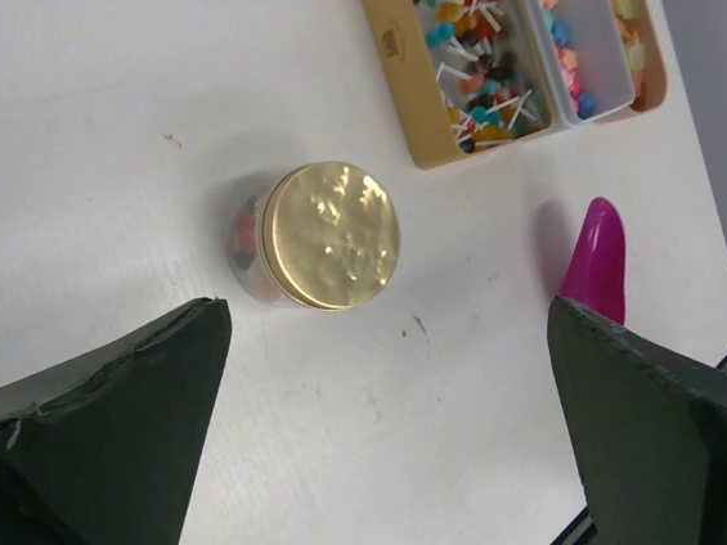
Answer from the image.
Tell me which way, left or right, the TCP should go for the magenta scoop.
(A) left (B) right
B
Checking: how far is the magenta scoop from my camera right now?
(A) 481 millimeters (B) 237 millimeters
A
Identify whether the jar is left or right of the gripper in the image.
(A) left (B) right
A
